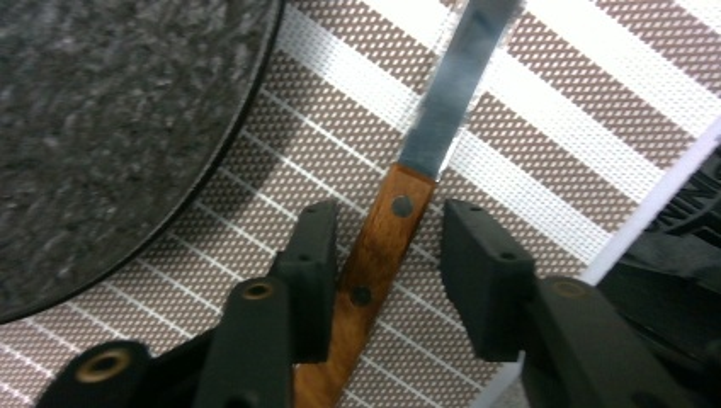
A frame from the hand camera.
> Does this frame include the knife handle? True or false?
True
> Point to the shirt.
This photo doesn't show any shirt.
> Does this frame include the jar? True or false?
False
